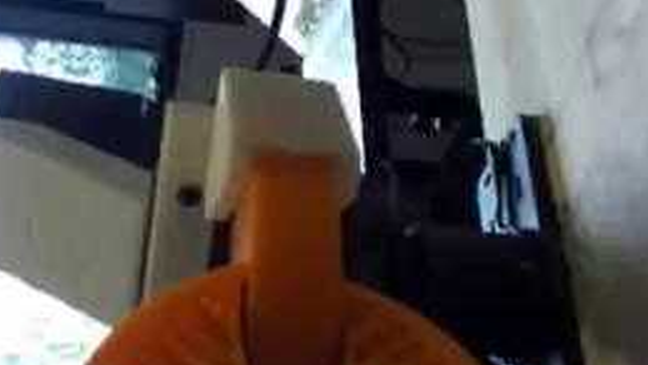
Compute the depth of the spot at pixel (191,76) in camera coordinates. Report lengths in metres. 2.565 m
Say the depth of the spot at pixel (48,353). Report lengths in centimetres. 257.8 cm
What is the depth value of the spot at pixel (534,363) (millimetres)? 445 mm
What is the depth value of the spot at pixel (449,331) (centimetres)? 43.5 cm
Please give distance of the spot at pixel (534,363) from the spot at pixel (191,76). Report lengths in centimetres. 220.6 cm
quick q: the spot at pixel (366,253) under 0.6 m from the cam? Yes
